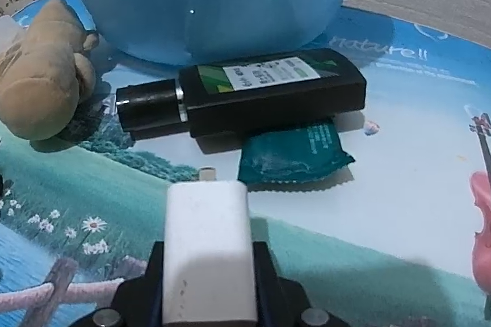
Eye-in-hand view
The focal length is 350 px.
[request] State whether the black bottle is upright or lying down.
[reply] Lying on its side
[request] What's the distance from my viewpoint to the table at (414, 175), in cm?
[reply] 15.4
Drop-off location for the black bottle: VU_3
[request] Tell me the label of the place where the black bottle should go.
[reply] The black bottle should go to VU_3.
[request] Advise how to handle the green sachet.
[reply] Pick it up gently by its edge so that it doesn't tear or burst.
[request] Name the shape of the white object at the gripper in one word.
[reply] Rectangular
